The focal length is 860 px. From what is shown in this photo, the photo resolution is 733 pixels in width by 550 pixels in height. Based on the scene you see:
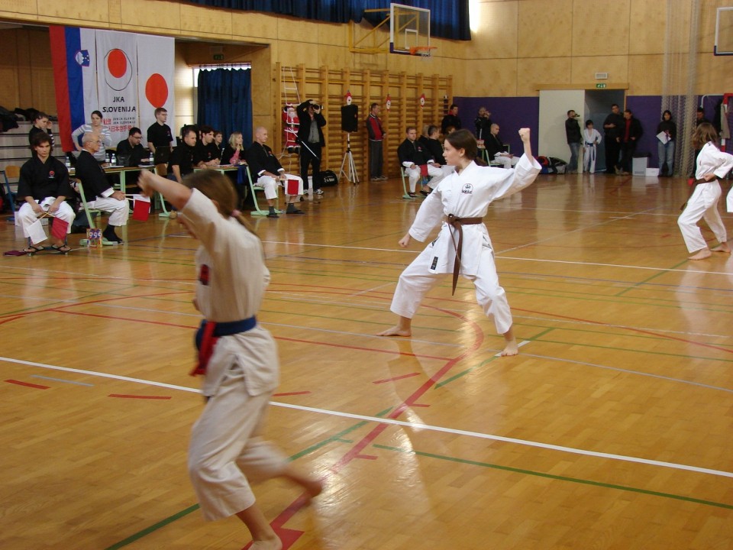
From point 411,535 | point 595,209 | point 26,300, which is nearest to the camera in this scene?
point 411,535

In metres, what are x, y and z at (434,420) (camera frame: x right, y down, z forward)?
(0.38, 0.81, 4.80)

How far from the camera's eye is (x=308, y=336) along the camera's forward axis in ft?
22.0

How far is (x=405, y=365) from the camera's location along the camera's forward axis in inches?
232

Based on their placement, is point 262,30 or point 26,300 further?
point 262,30

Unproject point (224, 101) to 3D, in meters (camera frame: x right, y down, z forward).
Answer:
(-3.31, -4.02, 19.97)

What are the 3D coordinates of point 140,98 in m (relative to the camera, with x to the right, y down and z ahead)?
(-4.07, -3.18, 15.52)

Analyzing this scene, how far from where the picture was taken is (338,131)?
21109 millimetres

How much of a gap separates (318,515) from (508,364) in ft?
8.48

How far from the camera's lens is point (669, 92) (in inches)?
898

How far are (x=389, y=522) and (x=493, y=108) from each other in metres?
23.2

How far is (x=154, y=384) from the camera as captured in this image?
548 cm

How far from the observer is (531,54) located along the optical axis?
24750 mm

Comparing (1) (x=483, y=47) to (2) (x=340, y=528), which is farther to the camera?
(1) (x=483, y=47)

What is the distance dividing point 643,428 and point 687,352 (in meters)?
1.72

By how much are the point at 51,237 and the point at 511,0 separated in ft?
56.7

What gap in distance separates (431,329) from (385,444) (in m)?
2.53

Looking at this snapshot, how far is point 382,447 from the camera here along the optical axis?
4.40 metres

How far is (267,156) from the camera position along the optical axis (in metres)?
14.8

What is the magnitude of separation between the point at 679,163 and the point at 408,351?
18590 millimetres

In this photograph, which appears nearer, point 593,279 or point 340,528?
point 340,528

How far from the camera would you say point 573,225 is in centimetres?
1314

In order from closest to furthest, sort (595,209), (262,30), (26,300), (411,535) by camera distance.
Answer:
(411,535) < (26,300) < (595,209) < (262,30)
